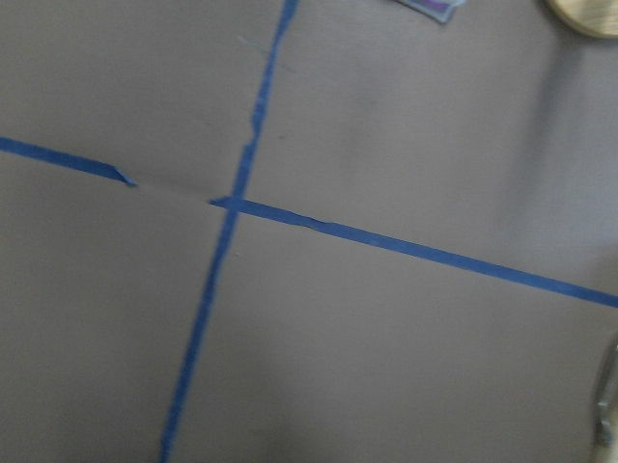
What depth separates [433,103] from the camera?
0.342 metres

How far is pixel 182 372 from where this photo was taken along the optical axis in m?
0.340

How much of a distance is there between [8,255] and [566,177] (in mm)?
429

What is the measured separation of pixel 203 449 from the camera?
0.345 m

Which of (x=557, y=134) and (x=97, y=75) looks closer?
(x=97, y=75)

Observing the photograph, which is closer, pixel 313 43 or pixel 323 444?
pixel 313 43

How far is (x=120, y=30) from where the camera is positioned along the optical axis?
0.318 meters

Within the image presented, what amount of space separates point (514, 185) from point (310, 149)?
16.4 cm

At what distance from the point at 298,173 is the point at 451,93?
5.22 inches

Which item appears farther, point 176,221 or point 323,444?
point 323,444

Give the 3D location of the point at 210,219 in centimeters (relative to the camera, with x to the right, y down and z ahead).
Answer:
(-7.5, -0.8, 33.4)

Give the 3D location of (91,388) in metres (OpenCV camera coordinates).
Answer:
(-0.164, 0.119, 0.334)

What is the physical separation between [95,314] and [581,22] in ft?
1.402

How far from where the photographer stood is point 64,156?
0.321m

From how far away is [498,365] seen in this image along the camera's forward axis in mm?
361

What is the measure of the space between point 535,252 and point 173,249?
0.930ft

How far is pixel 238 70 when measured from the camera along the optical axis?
328 millimetres

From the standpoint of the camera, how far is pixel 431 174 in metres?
0.346

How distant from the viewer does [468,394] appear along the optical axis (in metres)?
0.361

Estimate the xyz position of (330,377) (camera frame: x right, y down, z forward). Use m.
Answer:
(0.016, 0.116, 0.350)

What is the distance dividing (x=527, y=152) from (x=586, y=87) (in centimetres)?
7.0
